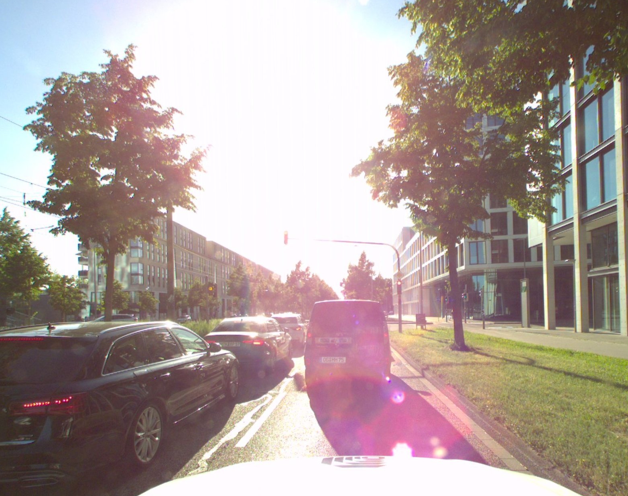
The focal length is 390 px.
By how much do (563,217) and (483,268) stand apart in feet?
73.0

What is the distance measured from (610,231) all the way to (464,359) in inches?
922

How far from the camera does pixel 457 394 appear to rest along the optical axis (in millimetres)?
6015

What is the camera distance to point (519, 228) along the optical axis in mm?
46626

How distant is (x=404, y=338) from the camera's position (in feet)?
58.3

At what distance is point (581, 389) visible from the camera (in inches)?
239

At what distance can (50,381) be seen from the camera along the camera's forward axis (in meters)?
3.18

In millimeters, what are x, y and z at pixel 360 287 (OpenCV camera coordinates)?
(8143, 6681, 65529)

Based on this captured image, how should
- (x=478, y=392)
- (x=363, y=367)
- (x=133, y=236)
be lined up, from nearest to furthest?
(x=478, y=392) → (x=363, y=367) → (x=133, y=236)

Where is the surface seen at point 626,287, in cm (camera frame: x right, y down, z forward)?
(1649, 199, 1898)

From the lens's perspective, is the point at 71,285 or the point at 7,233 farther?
the point at 71,285

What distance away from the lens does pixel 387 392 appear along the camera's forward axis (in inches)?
272

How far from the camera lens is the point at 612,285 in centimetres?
2295

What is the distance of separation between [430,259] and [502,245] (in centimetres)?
2231

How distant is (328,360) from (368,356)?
0.78 meters

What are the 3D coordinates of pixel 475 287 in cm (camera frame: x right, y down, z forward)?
(2227, 530, 5119)

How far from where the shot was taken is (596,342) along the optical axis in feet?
52.8

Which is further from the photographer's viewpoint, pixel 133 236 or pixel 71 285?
pixel 71 285

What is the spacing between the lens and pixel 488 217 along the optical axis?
43.7 feet

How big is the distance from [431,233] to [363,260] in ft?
178

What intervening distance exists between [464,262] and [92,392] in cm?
4952

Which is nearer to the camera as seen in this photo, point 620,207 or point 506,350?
point 506,350

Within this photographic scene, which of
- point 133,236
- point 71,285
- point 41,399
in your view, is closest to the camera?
point 41,399
